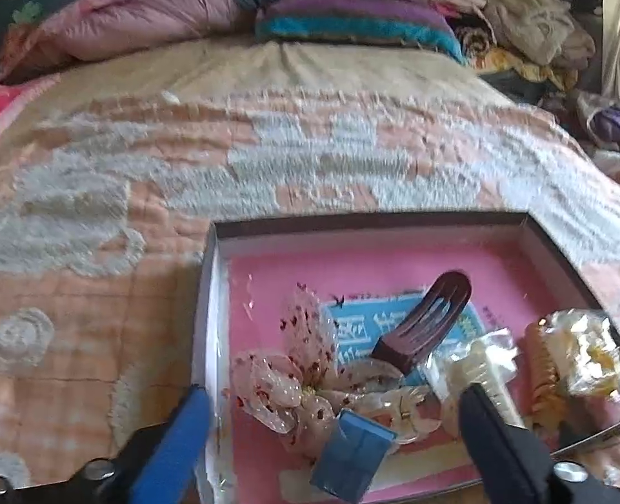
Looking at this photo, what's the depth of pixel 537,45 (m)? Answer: 1.291m.
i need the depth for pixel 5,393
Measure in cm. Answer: 22.0cm.
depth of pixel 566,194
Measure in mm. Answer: 465mm.
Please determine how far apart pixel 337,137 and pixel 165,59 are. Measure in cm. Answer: 68.5cm.
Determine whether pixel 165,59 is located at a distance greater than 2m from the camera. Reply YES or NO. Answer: NO.
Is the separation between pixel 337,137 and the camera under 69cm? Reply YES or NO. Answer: YES.
